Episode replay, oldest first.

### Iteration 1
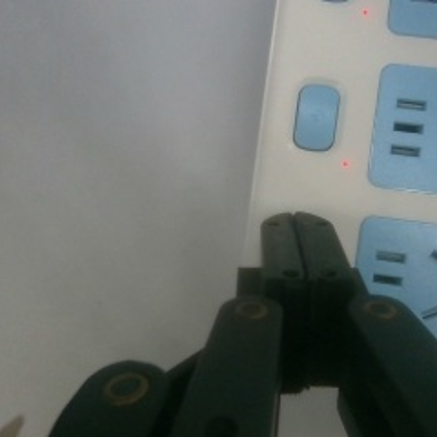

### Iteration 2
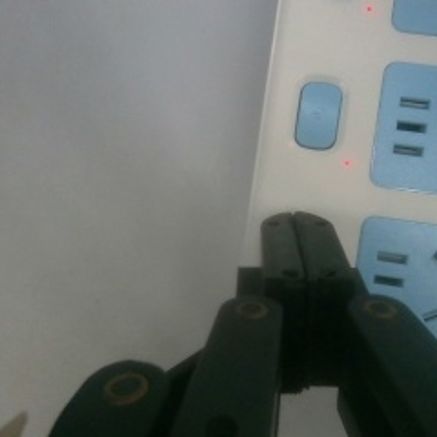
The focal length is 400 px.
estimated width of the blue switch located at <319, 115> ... 1 cm
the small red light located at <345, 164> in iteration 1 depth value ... 11 cm
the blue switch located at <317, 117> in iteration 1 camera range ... 11 cm
